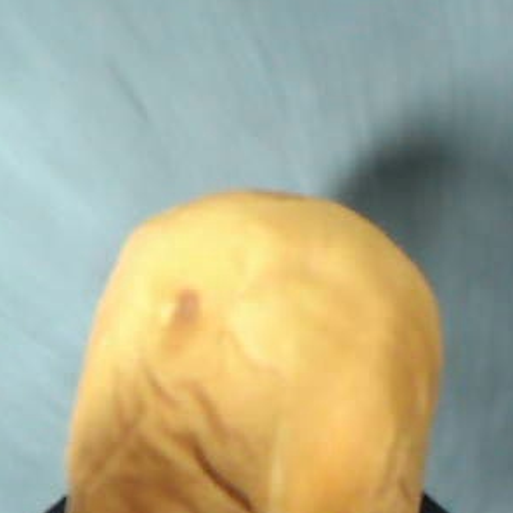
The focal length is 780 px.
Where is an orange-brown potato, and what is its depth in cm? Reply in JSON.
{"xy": [257, 402], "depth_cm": 8.3}
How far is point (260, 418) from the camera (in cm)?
8.3
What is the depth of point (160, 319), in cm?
8.8
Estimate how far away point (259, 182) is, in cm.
17.9
